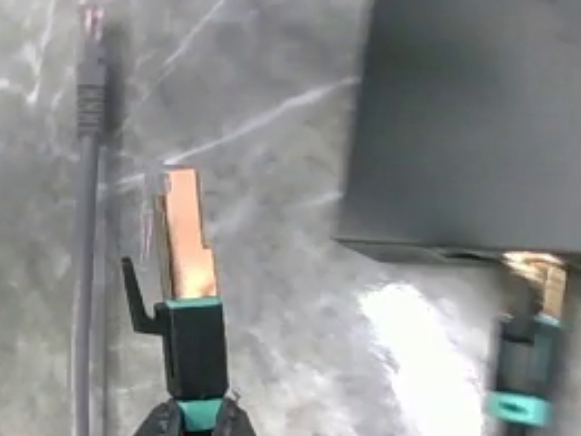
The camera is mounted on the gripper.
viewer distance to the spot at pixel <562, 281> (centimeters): 19
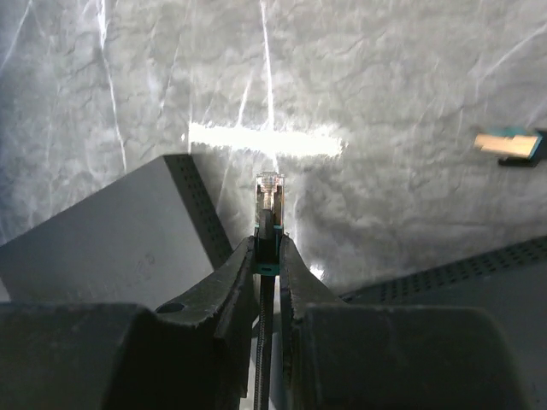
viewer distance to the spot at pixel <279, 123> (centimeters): 17
